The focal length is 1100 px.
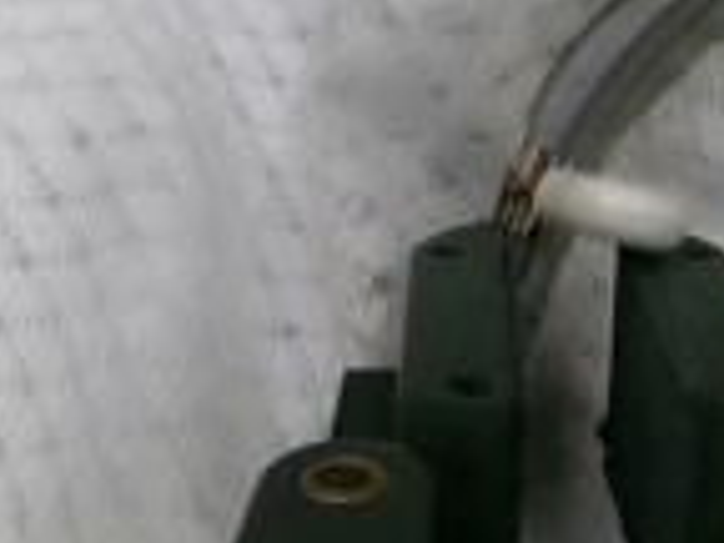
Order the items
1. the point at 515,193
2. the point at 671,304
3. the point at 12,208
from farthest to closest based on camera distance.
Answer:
the point at 12,208
the point at 515,193
the point at 671,304

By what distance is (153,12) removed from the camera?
134 mm

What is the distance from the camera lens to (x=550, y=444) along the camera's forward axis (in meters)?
0.103

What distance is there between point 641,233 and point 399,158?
0.026 metres

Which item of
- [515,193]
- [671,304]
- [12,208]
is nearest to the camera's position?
[671,304]

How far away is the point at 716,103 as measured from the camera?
102 millimetres

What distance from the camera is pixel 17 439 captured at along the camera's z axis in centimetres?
11.6

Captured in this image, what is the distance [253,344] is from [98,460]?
21 millimetres

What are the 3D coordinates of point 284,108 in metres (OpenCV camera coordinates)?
(-0.008, -0.018, 0.121)

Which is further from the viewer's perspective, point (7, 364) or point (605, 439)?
point (7, 364)

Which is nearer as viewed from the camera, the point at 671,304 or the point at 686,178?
the point at 671,304

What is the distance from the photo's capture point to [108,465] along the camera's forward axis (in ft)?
0.376

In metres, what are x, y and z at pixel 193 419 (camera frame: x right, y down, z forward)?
(-0.016, 0.015, 0.110)

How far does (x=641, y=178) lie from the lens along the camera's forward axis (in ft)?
0.358

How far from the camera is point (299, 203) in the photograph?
116 mm

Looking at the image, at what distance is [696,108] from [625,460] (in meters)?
0.037

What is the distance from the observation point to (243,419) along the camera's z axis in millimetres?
110

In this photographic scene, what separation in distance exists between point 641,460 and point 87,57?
82 mm

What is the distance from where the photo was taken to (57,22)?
0.438 feet

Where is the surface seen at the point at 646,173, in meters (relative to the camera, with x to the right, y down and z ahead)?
(0.029, -0.010, 0.109)

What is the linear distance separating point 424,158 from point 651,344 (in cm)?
3.4

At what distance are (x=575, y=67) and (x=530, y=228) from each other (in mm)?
15

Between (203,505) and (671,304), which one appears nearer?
(671,304)
